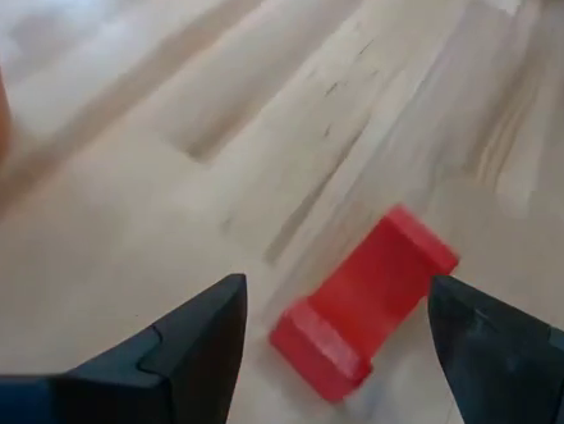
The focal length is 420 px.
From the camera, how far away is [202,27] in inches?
8.69

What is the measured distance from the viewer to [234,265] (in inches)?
6.11

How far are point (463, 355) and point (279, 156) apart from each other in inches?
4.78

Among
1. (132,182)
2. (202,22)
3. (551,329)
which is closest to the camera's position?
(551,329)

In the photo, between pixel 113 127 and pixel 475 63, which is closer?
pixel 113 127

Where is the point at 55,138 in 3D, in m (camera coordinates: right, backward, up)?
(-0.090, -0.170, 0.029)

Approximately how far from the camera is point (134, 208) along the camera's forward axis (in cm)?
16.0

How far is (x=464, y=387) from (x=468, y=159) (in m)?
0.149

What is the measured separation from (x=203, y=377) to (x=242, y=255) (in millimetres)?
86

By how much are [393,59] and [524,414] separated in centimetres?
21.2

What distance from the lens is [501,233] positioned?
0.185 m

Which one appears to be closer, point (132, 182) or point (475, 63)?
point (132, 182)

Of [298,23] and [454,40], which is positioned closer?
[298,23]

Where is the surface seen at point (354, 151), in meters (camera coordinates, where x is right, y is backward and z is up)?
(0.035, -0.195, 0.028)

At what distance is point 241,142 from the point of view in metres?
0.186

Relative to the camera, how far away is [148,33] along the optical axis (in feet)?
0.692

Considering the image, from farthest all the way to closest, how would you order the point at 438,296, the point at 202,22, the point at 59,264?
the point at 202,22 → the point at 59,264 → the point at 438,296

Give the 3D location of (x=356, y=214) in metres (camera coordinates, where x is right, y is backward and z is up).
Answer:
(0.032, -0.177, -0.001)

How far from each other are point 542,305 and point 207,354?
158 mm

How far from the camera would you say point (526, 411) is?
2.56 inches

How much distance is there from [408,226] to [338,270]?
30mm

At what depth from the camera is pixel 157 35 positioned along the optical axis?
0.212 metres

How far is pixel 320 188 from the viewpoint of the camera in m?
0.180
